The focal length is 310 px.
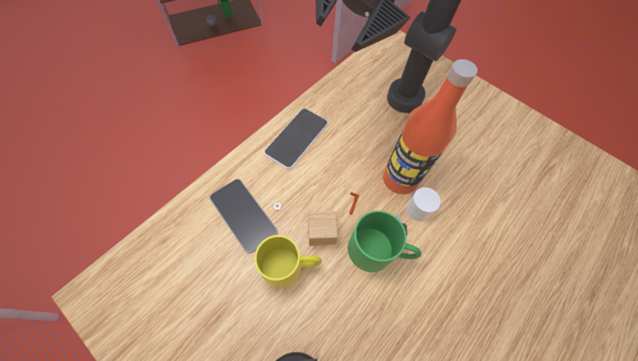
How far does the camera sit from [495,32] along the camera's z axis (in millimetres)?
2138

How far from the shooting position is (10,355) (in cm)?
121.4

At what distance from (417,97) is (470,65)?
326 millimetres

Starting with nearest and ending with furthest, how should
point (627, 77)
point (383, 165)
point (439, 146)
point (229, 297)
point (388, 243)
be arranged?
point (439, 146) < point (229, 297) < point (388, 243) < point (383, 165) < point (627, 77)

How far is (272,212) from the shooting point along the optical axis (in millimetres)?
616

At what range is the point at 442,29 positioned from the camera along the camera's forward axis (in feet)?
1.822

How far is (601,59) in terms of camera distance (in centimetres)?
205.4

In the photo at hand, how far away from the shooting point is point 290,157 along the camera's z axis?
663 millimetres

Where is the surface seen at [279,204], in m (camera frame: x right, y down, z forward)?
(-0.077, 0.046, 0.617)

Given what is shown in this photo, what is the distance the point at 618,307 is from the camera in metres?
0.557

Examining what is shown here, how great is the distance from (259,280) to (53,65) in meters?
2.162

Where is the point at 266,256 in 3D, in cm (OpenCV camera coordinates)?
(-9.5, 13.8, 57.2)

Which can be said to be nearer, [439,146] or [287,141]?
[439,146]

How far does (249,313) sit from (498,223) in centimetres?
50.0

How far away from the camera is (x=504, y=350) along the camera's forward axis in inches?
20.52

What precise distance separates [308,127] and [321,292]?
0.349m

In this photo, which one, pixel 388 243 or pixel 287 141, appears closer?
pixel 388 243

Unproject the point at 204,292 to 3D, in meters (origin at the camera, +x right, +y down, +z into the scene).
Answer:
(-0.199, 0.195, 0.546)

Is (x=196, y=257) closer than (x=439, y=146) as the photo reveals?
No

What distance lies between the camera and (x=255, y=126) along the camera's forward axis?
1.728 m

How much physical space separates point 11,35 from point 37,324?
1835 mm

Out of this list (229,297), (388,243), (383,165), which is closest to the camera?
(229,297)

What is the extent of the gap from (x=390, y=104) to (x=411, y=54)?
0.132 metres
